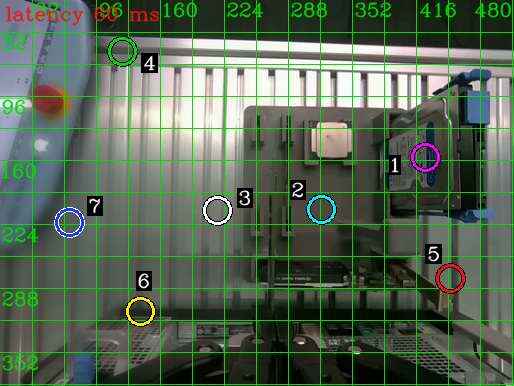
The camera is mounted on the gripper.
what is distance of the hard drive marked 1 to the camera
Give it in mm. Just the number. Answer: 289
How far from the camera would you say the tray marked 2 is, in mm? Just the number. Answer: 389
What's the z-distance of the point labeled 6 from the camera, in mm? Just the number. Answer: 380
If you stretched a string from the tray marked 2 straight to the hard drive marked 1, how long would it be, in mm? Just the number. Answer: 136
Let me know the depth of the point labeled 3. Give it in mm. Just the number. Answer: 395
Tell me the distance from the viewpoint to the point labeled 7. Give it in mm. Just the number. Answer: 386
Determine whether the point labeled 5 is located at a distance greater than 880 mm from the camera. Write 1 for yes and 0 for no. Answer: 0
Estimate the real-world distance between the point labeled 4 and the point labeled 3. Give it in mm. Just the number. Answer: 236
